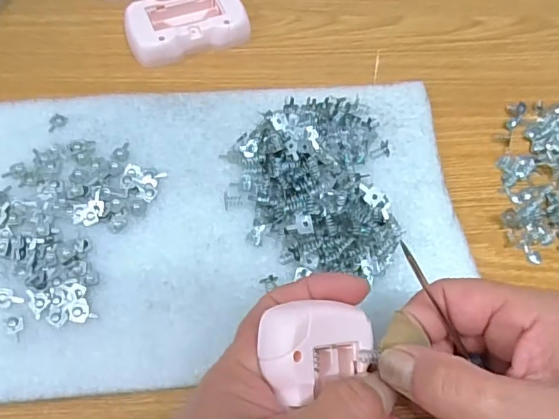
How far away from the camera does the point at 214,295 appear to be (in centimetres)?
26.7

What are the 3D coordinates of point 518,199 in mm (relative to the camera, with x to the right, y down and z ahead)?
(153, -6, 323)

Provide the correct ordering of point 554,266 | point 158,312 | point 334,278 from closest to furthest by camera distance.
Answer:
point 334,278, point 158,312, point 554,266

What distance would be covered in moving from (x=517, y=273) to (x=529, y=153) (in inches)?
3.52

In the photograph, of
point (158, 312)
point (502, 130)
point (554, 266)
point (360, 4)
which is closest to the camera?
point (158, 312)

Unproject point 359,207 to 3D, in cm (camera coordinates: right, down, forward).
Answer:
(4.5, -0.1, 28.4)

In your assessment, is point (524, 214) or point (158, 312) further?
point (524, 214)

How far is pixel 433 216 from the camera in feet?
0.994

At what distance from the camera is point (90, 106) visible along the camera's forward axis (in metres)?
0.323

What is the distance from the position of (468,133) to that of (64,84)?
27.9cm

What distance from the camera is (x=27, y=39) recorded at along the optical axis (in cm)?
35.7

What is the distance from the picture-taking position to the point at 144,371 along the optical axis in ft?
0.803

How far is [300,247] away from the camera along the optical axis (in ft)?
0.889

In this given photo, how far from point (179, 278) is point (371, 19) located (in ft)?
0.837

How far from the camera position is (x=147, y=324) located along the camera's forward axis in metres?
0.257

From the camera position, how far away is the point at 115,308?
0.261 metres

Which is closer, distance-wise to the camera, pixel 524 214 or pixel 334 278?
pixel 334 278

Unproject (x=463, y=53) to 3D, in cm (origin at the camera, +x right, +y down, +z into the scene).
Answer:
(14.0, -11.9, 38.3)

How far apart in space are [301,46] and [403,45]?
79mm

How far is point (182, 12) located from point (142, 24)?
3.4 centimetres

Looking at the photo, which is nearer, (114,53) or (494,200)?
(494,200)

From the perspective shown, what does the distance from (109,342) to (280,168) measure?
13.4cm

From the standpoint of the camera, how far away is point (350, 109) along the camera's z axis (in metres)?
0.326
